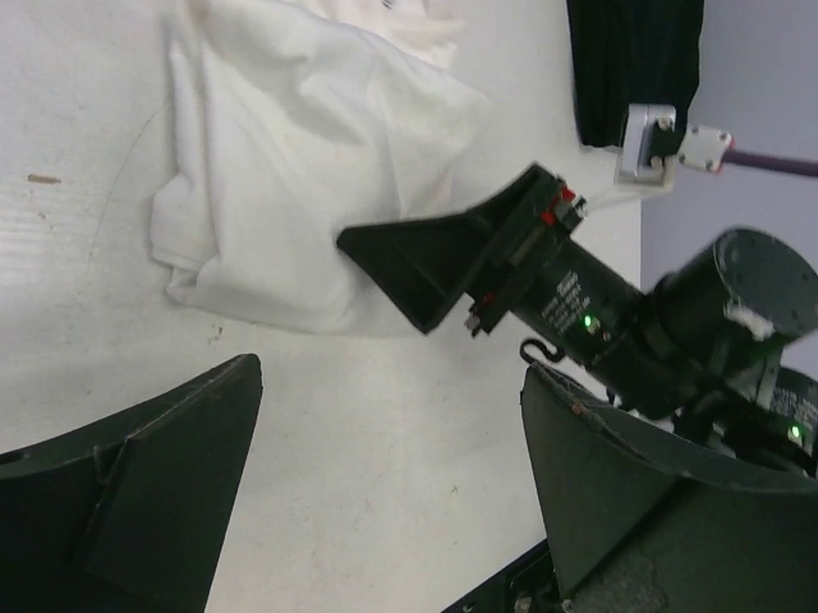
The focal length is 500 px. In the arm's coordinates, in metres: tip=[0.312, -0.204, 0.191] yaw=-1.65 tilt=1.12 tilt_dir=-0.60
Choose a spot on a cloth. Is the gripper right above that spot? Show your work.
Cloth: pixel (316, 130)
Going straight down, the gripper lands at: (172, 344)
Error right in the image ≈ 0.076 m
Error up in the image ≈ 0.131 m
Image right, in the arm's axes = (cos(yaw), sin(yaw)) = (cos(-1.65), sin(-1.65)) = (-0.079, -0.997)
Image up, in the arm's axes = (-sin(yaw), cos(yaw)) = (0.997, -0.079)
Move = error right × image right + error up × image up = 0.076 × (-0.079, -0.997) + 0.131 × (0.997, -0.079) = (0.125, -0.086) m
Goal = tip + move = (0.312, -0.204) + (0.125, -0.086) = (0.437, -0.290) m
Distance to move = √(0.125² + (-0.086)²) = 0.152 m
Lined up (within 0.02 m)? 0.152 ≥ 0.02, so no
